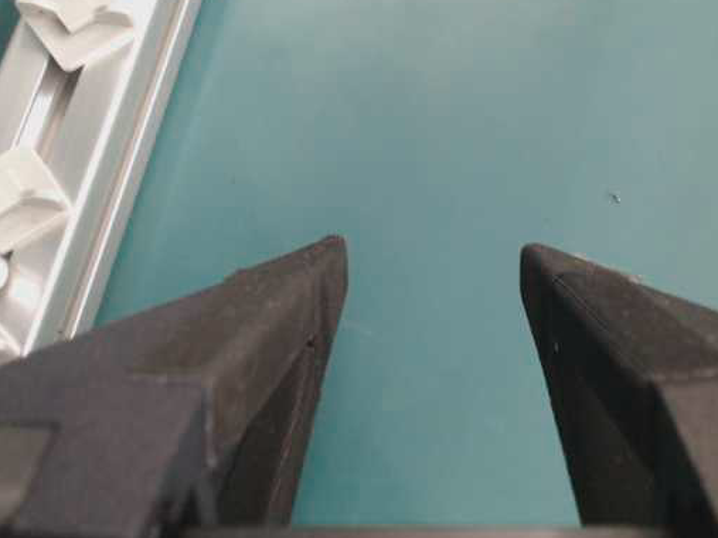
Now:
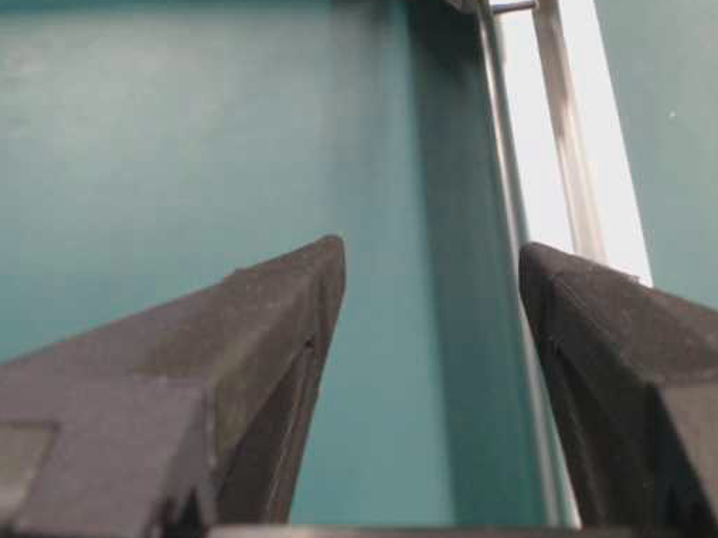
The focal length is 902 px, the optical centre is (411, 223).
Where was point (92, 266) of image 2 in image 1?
[662, 34]
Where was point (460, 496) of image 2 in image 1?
out of view
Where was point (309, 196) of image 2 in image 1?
out of view
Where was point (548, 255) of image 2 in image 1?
on the gripper
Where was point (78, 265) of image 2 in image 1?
[649, 29]
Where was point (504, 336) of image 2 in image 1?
out of view
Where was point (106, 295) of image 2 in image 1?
[675, 62]
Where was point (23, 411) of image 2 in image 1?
on the gripper
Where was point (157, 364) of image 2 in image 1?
on the gripper
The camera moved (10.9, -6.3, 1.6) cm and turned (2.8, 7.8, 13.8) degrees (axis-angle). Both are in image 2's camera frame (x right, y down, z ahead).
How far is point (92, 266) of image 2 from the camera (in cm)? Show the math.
In image 1: (662, 34)
Lens distortion: small
Without the rotation = (662, 34) rotated by (-2.8, -7.8, -13.8) degrees = (488, 45)
Shift in x = 488 - 92 = 396 px
Pixels from centre = 488 - 411 = 77 px
Depth = (focal length · move right - pixels from centre · move ahead) / shift = (902 · 10.9 - 77 · 1.6) / 396 = (9831.8 - 123.2) / 396 = 9708.6 / 396 = 24.5 cm
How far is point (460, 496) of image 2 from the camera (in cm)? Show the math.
In image 1: out of view, so can't triangulate
Depth by eye ≈ 22.6 cm
